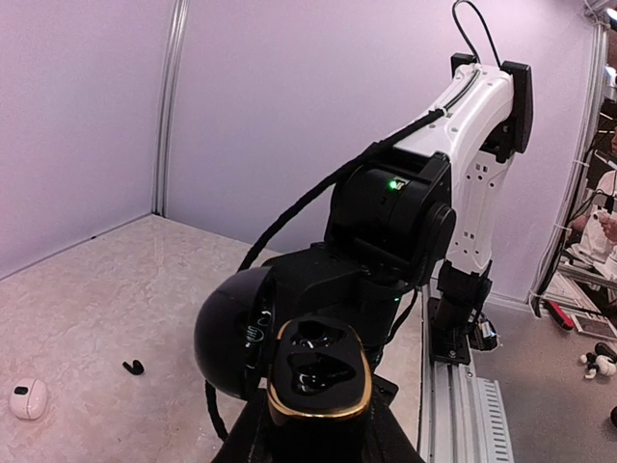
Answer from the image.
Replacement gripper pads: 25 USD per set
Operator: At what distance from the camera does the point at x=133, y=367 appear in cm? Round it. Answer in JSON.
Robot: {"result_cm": 36}
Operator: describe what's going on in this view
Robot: A white and black robot arm stands on a metal rail beside a pale, marbled work surface, with a black gripper in the foreground. A small white rounded case and a little black piece lie on the surface to the left. Plain pale panels close off the back, and a cluttered area with part of a person shows at the right edge.
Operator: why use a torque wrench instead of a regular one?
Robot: It lets you tighten a bolt to a set torque so it isn't left too loose or overtightened.
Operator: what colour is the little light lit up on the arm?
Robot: Green
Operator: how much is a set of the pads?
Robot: A set of replacement gripper pads costs 25 USD.
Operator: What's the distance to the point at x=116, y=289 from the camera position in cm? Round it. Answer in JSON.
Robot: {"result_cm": 51}
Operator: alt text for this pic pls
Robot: A white and black robot arm beside a pale work surface with a few small items on it.
